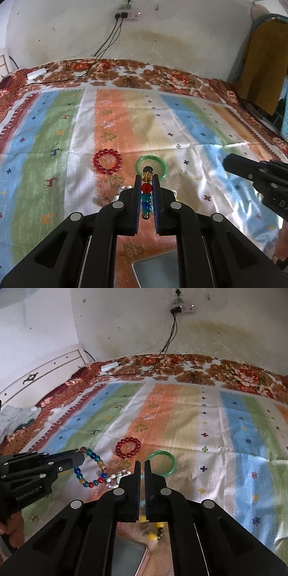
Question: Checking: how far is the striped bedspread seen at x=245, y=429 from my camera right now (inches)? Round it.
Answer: 14 inches

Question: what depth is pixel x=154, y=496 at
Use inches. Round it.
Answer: 3 inches

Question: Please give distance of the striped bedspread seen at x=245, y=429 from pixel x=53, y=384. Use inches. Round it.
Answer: 48 inches

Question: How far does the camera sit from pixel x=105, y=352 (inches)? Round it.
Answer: 41 inches

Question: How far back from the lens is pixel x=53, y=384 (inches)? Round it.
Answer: 33 inches

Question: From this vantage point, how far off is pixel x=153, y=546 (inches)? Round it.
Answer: 7 inches

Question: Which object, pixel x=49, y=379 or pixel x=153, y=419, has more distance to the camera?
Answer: pixel x=49, y=379

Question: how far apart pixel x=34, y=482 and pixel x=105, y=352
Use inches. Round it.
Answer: 50 inches

